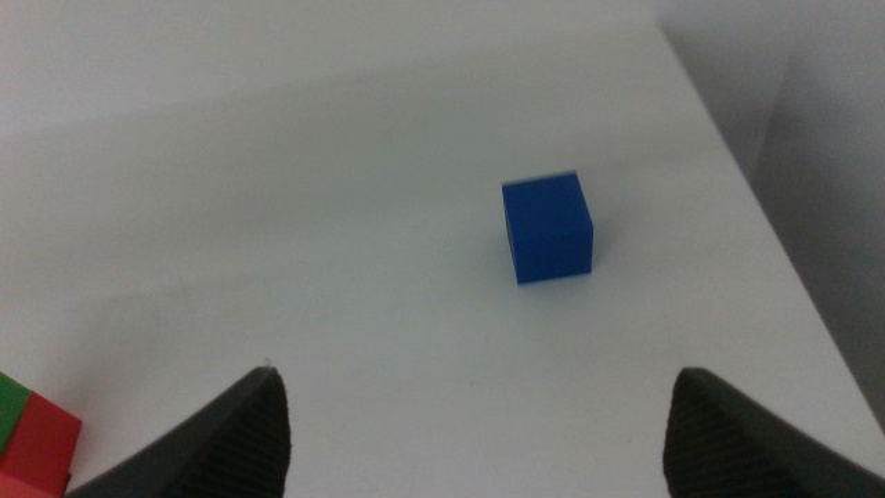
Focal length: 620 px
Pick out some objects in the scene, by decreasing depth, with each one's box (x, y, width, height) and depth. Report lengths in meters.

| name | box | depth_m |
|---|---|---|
| blue cube | [502, 172, 91, 113] | 0.374 |
| red and green block | [0, 372, 82, 126] | 0.357 |

